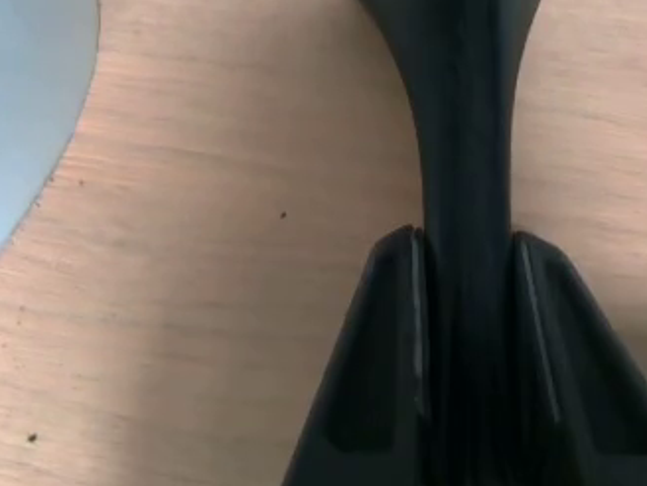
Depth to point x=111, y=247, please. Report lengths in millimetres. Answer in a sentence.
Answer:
The distance from the camera to point x=111, y=247 is 161 mm.
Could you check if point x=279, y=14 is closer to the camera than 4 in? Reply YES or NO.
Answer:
NO
